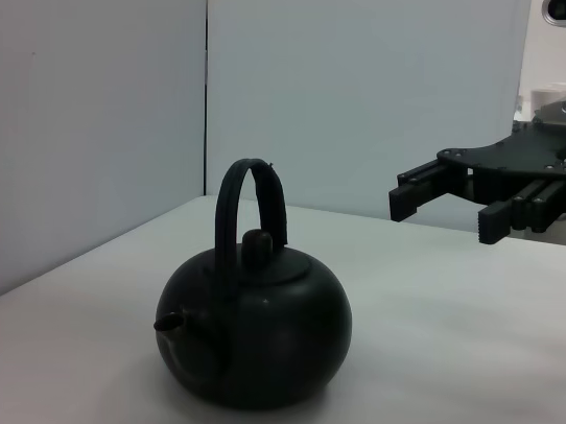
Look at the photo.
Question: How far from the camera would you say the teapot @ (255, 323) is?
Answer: 38.5 cm.

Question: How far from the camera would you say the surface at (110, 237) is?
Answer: 72.2 cm.

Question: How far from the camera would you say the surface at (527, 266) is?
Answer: 68.9 cm.

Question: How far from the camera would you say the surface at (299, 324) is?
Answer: 39.4 cm.

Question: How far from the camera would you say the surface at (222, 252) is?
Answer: 39.2 cm.

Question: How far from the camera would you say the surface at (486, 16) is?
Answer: 74.8 cm.

